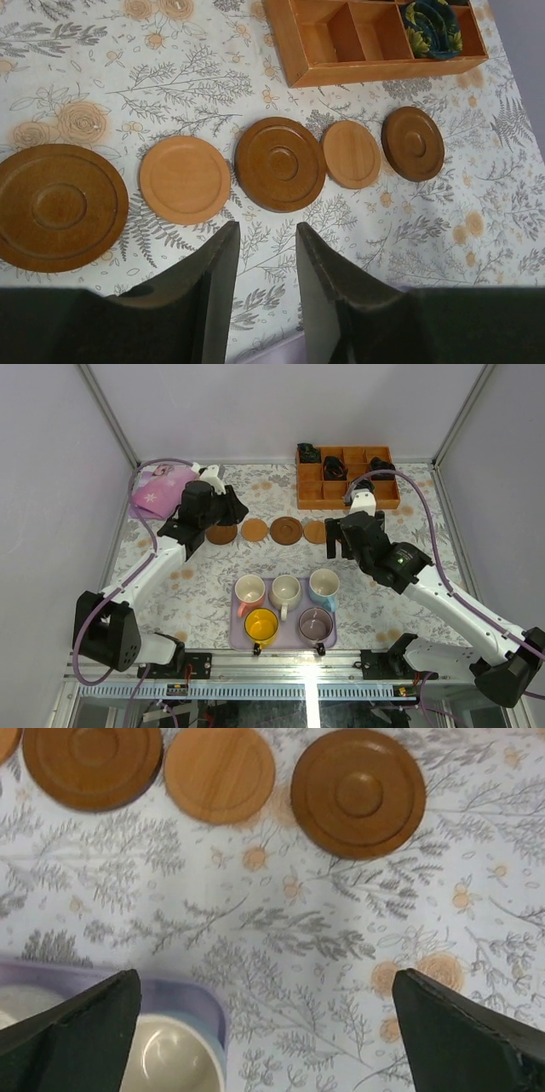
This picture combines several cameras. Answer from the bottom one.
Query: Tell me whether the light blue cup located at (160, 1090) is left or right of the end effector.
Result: left
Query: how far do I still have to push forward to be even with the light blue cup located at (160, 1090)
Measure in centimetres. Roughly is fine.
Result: 4
